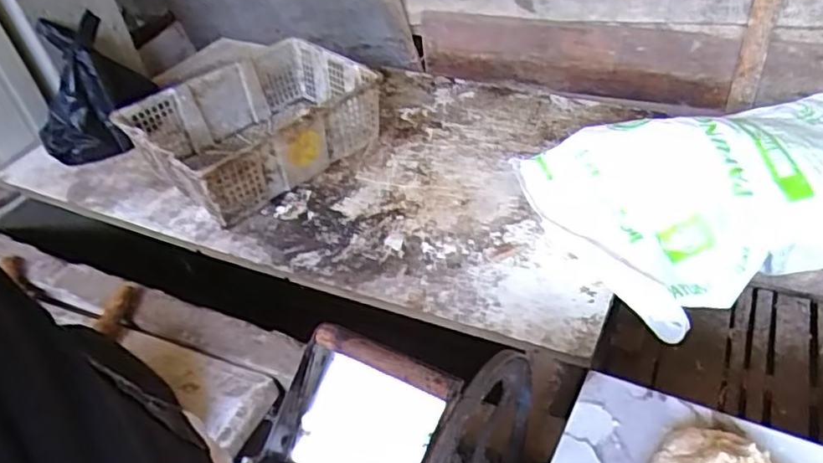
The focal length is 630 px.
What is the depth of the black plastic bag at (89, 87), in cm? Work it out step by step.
Edge pixels: (89, 9), (89, 162)
True size ≈ 33.9 cm
Size in the image = 162 - 9 = 153 px
Depth = focal length * true size / size in the image = 630 * 33.9 / 153 = 139.6 cm
